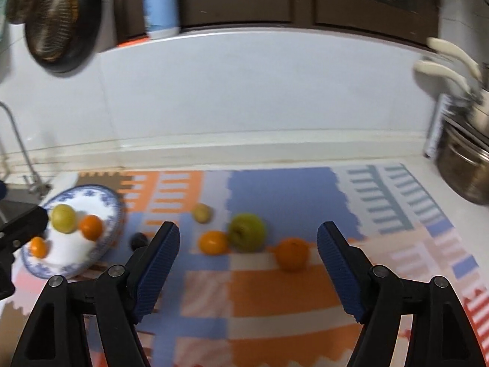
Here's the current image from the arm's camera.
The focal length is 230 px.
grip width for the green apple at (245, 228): 4.5 centimetres
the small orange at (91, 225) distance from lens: 26.6 centimetres
